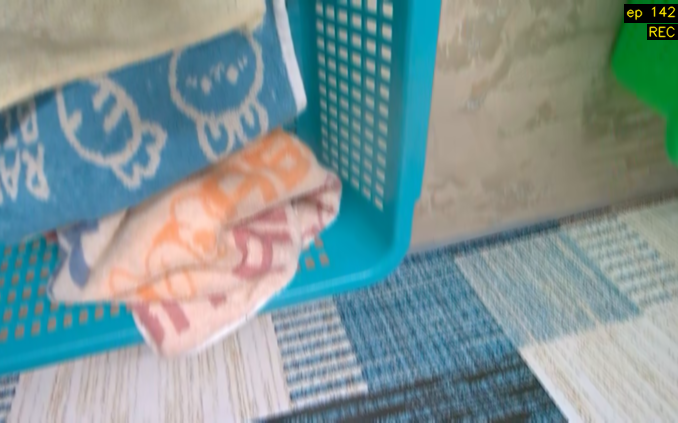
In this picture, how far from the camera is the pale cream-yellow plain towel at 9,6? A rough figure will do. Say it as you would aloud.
Fourteen centimetres

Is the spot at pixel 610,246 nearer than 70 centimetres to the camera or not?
Yes

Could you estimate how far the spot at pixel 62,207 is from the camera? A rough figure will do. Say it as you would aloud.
Nineteen centimetres

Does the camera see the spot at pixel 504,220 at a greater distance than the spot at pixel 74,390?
Yes

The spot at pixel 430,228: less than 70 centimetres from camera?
Yes

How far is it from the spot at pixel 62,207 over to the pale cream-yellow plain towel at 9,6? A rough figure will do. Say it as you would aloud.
Nine centimetres

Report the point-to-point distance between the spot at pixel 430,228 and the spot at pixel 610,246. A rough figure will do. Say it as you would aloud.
Twenty centimetres

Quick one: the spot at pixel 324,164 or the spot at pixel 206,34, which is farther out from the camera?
The spot at pixel 324,164

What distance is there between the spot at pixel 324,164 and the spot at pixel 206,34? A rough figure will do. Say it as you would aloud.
Seventeen centimetres

